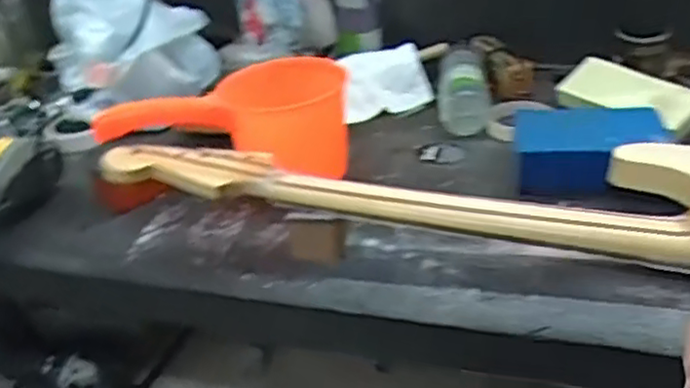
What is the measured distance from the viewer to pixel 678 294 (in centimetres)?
58.2

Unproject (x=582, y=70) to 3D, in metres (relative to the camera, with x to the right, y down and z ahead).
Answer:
(0.307, -0.159, 0.861)

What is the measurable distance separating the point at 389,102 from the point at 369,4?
0.165 metres

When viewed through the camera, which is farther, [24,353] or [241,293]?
[24,353]

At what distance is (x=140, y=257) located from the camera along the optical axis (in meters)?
0.720

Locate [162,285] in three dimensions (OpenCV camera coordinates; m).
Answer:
(-0.191, 0.095, 0.694)

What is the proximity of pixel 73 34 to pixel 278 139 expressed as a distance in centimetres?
48.7

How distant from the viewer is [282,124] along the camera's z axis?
754 mm

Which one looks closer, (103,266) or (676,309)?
(676,309)

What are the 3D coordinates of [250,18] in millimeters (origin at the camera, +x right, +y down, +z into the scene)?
(-164, -306, 1159)

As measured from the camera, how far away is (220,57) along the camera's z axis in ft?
3.584

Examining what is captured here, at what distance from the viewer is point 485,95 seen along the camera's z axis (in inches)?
35.34

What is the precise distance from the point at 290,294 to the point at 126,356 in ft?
3.019

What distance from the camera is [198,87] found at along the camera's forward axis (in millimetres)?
1028

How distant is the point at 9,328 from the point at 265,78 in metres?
0.991

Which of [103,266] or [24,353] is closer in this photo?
[103,266]

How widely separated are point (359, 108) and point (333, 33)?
0.630ft

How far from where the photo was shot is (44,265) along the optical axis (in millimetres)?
742

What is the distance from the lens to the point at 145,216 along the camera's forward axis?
2.591 feet

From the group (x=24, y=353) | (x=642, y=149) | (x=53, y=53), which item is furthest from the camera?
(x=24, y=353)

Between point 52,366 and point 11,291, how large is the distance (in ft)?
2.093

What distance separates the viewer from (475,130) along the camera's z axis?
0.881 metres

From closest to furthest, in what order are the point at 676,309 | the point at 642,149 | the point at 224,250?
the point at 676,309, the point at 642,149, the point at 224,250
